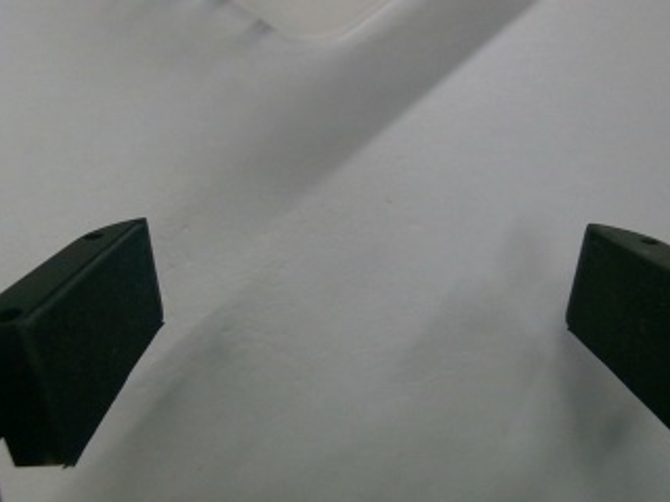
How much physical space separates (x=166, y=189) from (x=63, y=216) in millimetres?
31

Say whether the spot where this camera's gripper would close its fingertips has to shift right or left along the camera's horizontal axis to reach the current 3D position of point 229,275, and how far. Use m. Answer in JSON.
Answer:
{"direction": "left", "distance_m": 0.038}

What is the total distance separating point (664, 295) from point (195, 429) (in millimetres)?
96

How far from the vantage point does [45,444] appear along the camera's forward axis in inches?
2.52

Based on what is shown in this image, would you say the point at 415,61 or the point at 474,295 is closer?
the point at 474,295

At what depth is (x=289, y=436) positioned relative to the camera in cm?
10.2

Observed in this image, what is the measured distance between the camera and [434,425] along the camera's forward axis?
10.1 cm

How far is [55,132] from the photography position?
14.8 cm

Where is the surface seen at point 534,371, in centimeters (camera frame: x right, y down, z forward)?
(4.6, 2.8, 10.5)

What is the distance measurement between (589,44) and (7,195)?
7.46 inches

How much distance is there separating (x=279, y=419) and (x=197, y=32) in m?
0.137

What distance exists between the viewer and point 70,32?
16.9 centimetres

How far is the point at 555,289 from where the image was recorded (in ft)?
0.368

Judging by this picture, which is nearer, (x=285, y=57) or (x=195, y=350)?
(x=195, y=350)

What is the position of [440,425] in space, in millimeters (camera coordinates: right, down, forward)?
(24, 39, 101)

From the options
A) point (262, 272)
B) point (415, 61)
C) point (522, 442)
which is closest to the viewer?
point (522, 442)

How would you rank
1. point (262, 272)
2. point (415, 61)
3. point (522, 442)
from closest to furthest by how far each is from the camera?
point (522, 442) → point (262, 272) → point (415, 61)

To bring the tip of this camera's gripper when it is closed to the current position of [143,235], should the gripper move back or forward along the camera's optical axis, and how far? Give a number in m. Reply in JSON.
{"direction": "back", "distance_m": 0.023}

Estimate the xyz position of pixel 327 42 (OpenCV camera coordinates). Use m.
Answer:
(-0.003, -0.071, 0.155)

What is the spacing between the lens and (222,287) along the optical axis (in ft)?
0.392

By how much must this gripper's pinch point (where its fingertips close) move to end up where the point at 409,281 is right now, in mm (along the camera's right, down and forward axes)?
(10, 6, 5)

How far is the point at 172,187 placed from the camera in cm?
13.5

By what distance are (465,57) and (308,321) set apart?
0.329 ft

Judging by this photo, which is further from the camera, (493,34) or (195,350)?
(493,34)

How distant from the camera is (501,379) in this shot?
10.4 cm

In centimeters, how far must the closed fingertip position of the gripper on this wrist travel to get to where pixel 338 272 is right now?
1.2

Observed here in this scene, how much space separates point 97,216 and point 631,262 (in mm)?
132
